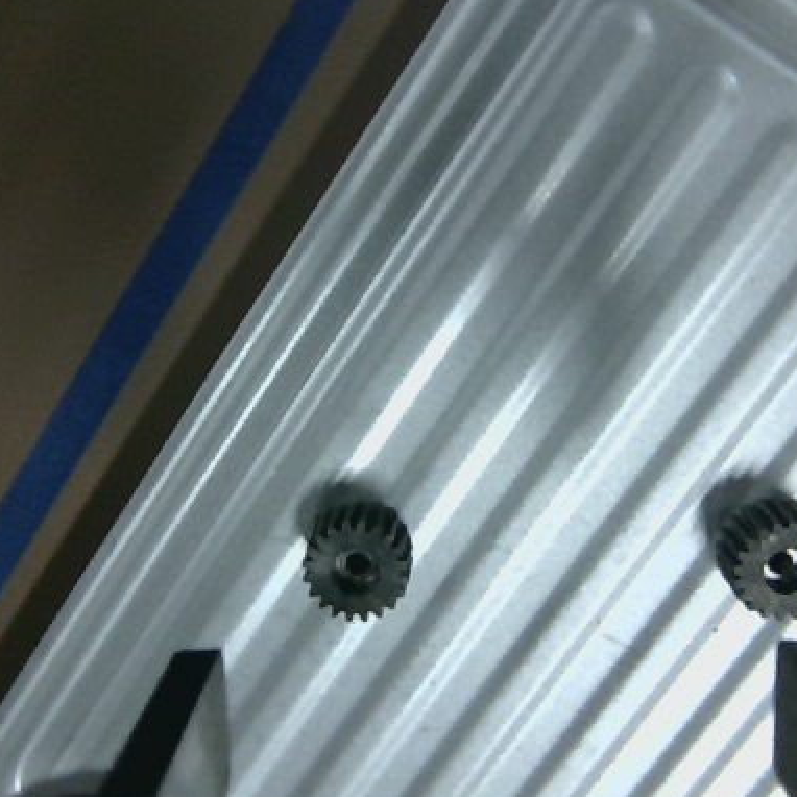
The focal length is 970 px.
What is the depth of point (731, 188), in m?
0.188
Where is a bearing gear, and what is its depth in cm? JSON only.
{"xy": [357, 562], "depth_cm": 19.7}
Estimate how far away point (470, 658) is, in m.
0.206
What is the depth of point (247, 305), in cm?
19.8
